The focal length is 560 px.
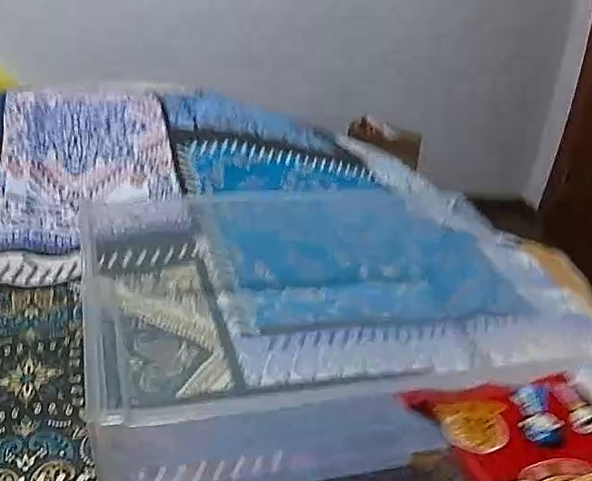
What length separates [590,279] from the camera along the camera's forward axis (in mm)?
2001

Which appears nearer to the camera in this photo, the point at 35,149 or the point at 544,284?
the point at 35,149

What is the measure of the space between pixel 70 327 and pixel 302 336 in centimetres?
14.6

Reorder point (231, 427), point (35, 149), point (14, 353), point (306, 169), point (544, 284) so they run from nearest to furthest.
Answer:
point (231, 427), point (14, 353), point (35, 149), point (544, 284), point (306, 169)

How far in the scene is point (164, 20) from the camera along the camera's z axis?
4.260 feet

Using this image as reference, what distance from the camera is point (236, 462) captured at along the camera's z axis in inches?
8.73

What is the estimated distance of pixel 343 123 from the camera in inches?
66.92

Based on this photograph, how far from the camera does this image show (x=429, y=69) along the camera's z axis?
1.744 metres

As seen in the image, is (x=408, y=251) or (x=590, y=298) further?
(x=590, y=298)

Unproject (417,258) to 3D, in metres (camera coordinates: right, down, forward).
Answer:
(0.099, 0.011, 0.448)

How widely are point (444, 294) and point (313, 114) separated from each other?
1288 millimetres

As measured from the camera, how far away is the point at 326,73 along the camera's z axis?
5.206 feet

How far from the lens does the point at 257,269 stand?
39.3 cm

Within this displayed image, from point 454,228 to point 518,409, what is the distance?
1.109ft

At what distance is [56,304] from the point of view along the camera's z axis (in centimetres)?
34.3

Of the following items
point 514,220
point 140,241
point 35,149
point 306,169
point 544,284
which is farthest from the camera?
point 514,220

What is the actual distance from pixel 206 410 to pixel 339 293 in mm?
200

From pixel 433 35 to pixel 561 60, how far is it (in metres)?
0.720

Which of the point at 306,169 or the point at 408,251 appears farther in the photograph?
the point at 306,169

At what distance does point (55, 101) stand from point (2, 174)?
0.157 metres

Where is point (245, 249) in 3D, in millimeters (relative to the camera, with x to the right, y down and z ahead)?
(-37, 6, 410)

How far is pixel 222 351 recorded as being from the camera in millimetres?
322

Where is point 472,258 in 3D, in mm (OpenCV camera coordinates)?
(157, 10, 479)
